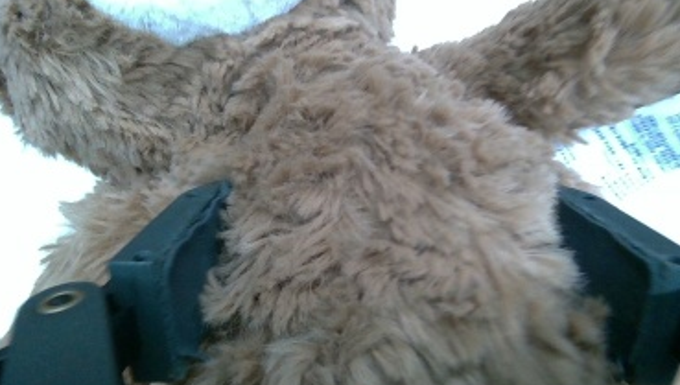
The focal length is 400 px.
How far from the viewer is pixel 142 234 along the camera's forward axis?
0.074 meters

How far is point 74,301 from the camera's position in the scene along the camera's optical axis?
0.063 meters

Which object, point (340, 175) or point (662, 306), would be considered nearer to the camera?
point (662, 306)

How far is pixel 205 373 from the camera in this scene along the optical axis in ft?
0.240

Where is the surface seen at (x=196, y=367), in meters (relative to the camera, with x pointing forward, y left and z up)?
(0.074, 0.026, -0.032)

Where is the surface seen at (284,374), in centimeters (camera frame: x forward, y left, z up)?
(7.0, 1.0, -3.2)

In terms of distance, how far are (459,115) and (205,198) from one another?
58 mm

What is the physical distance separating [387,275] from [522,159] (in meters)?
0.040

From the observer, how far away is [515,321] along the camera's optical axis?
2.73 inches

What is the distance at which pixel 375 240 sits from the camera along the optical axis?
77 millimetres

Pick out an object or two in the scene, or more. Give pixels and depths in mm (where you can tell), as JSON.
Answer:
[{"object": "white label", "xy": [658, 137]}, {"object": "torso", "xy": [382, 196], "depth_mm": 81}]

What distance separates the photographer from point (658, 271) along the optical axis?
6.3 centimetres

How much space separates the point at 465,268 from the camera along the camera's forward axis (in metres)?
0.073

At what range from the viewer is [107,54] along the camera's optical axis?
3.91 inches

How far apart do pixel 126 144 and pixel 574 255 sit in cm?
10.8

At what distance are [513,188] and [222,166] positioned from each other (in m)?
0.066

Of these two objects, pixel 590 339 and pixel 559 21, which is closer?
pixel 590 339

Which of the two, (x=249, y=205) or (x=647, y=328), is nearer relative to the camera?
(x=647, y=328)
